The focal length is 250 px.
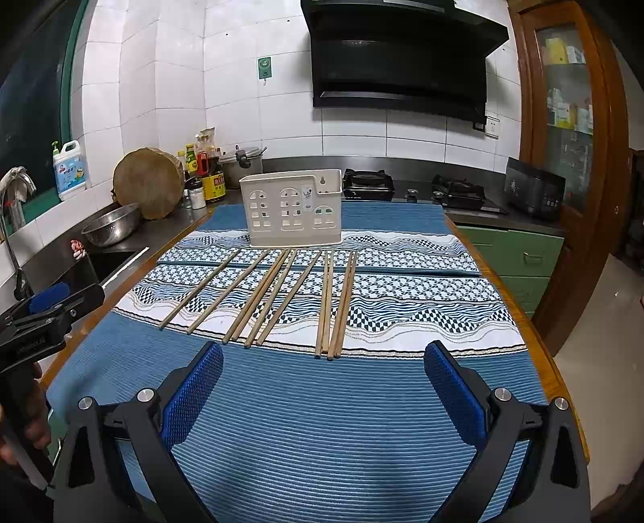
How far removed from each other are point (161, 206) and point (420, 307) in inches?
37.52

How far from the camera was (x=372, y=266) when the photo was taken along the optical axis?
0.42 m

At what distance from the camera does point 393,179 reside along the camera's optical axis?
118.2 cm

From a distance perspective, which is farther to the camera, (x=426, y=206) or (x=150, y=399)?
(x=426, y=206)

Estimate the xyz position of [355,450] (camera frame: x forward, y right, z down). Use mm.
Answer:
(176, 30, 155)

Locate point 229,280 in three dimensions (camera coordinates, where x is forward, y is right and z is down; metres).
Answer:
(0.408, -0.158, 0.011)

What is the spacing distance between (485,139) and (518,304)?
119.0 cm

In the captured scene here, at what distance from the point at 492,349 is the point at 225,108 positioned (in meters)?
1.49

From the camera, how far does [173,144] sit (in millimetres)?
877

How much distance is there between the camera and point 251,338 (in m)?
0.29

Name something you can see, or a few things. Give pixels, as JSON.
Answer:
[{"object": "stove", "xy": [418, 186]}, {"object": "tabletop", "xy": [535, 334]}]

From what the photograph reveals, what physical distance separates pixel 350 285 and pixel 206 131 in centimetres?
122.2

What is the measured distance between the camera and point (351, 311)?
1.077 feet

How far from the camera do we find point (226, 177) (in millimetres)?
1063

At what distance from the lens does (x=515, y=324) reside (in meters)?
0.28

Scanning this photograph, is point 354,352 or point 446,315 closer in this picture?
point 354,352

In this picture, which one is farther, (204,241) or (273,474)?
(204,241)

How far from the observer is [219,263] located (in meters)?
0.45
